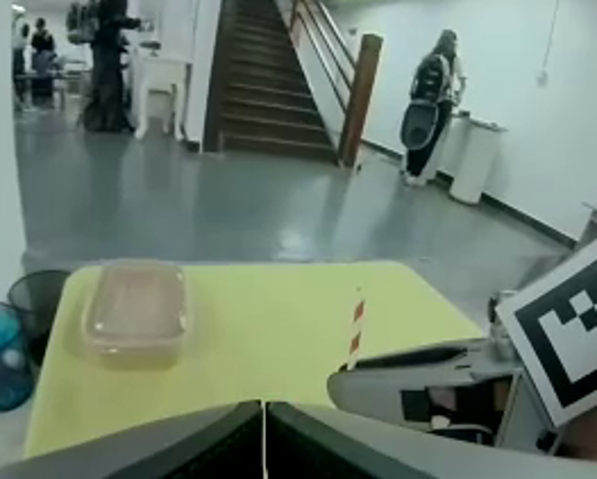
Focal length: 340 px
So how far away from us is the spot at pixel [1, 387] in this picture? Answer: Approximately 76.3 cm.
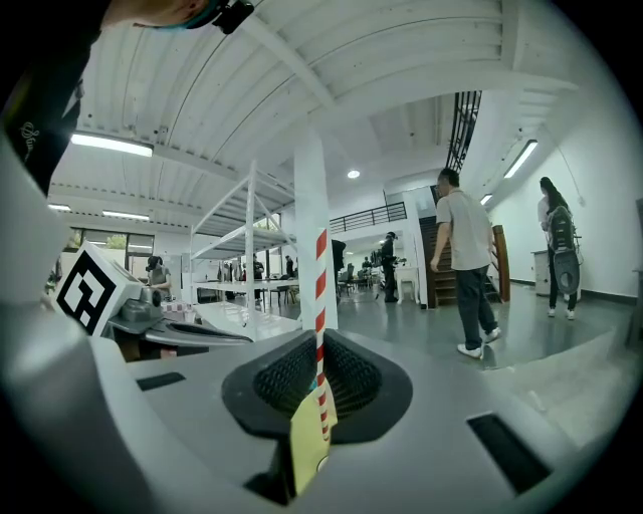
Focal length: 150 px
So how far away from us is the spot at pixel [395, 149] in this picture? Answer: Approximately 502.6 cm.
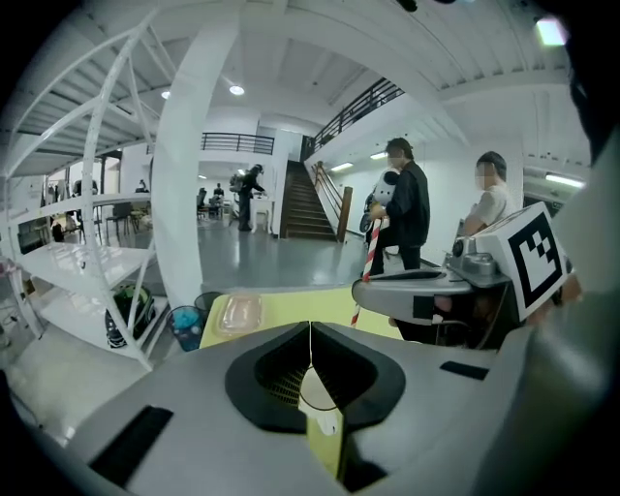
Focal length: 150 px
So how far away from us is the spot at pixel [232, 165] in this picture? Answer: Approximately 542.5 cm.
